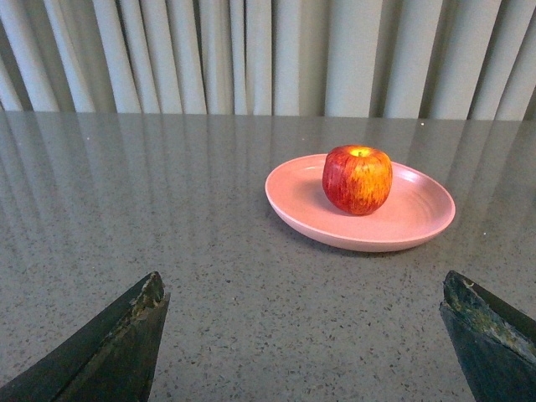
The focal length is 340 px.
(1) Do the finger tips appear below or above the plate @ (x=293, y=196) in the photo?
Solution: below
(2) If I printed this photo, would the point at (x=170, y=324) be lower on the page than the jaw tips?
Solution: yes
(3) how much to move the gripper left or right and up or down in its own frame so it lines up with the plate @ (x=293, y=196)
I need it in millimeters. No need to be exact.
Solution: right by 20 mm, down by 111 mm
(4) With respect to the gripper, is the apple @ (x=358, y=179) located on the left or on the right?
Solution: right
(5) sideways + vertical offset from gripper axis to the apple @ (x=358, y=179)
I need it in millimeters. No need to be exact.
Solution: right by 77 mm, down by 68 mm
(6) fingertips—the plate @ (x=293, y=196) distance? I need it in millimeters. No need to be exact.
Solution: 279 mm
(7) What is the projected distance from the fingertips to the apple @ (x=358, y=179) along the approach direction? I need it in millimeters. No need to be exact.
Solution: 210 mm
